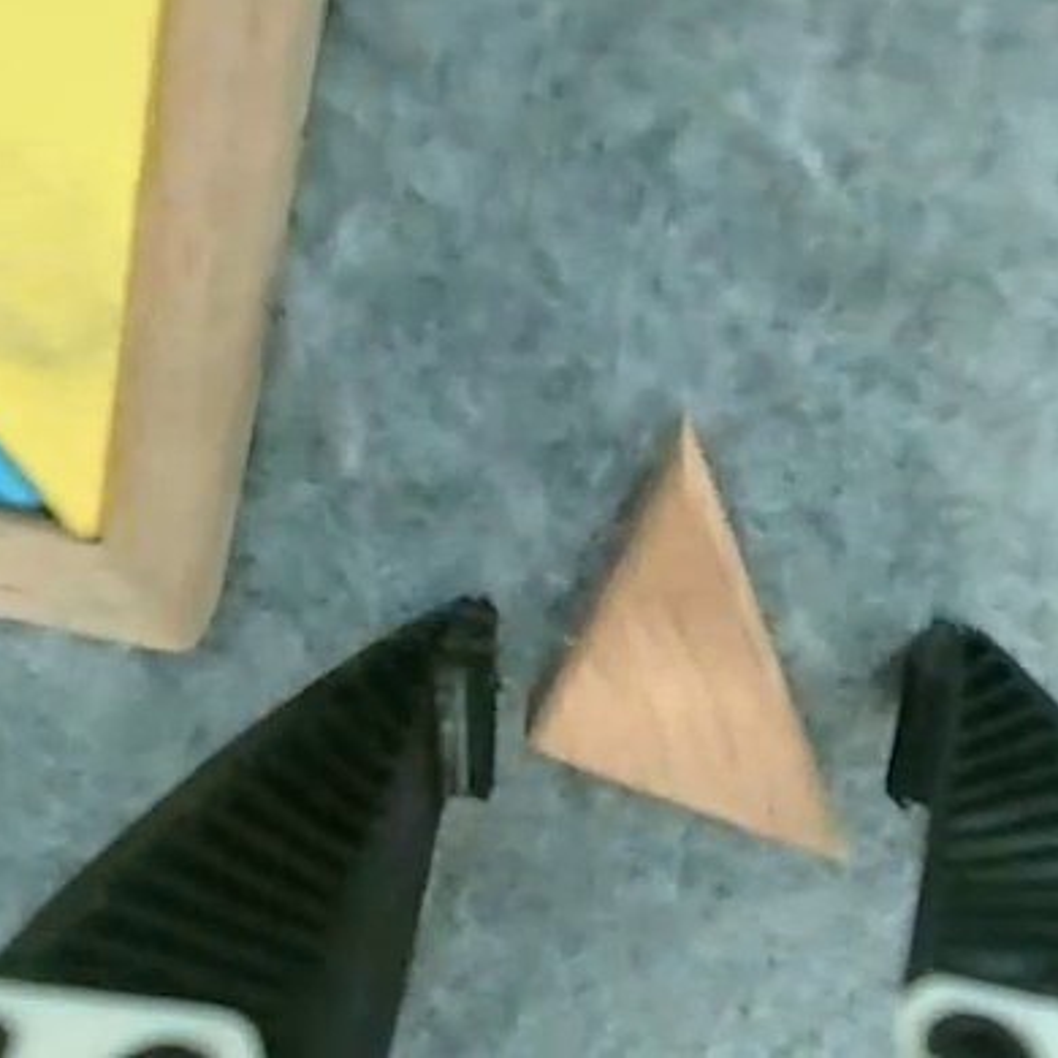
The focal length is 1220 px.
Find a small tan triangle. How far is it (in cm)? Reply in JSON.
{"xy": [665, 703], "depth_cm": 11.0}
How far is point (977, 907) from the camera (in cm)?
8.4
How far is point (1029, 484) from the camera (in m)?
0.110
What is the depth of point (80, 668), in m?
0.120
